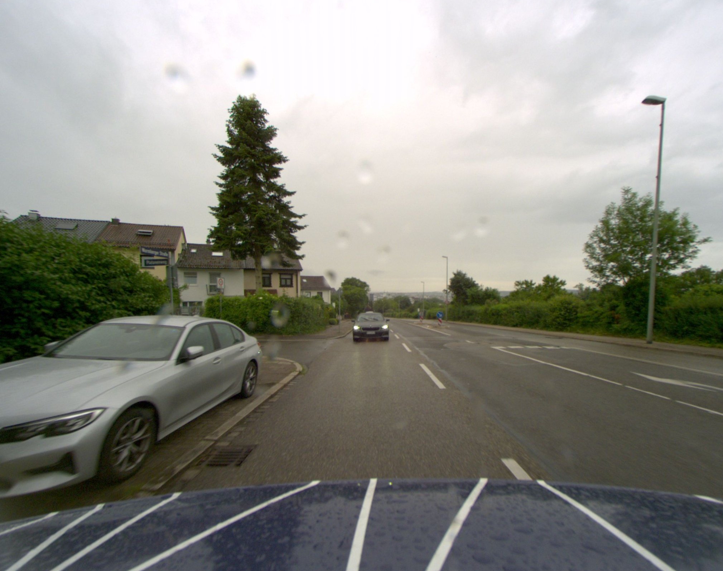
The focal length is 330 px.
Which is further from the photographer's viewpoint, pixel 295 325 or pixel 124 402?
pixel 295 325

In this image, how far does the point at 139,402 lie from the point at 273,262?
35.2 m

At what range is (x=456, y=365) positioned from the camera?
9.24m

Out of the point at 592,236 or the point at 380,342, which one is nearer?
the point at 380,342

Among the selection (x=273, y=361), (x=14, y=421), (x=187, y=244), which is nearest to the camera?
(x=14, y=421)

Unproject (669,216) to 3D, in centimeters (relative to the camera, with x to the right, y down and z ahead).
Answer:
(1491, -331, 1556)

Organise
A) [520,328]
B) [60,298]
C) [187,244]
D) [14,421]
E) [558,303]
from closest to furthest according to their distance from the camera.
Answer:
[14,421] → [60,298] → [558,303] → [520,328] → [187,244]

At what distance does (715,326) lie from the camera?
479 inches

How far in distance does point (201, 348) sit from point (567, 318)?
23.5 metres

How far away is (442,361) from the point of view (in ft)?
33.4

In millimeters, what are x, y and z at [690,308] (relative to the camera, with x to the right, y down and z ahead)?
(14130, 998, 13406)

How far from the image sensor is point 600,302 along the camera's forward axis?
72.3ft

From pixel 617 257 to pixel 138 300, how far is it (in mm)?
19492

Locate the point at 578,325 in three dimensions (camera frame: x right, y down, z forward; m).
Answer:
(14.47, 2.70, 21.03)

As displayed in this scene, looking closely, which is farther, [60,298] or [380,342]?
[380,342]

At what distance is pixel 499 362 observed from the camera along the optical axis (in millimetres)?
9601

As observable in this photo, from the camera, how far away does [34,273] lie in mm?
6724

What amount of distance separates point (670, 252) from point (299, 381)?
1898 cm

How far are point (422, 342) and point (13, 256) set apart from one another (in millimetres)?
13986

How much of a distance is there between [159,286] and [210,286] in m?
23.8

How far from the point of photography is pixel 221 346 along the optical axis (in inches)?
228

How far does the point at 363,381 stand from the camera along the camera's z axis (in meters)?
7.66

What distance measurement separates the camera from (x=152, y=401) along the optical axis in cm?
334
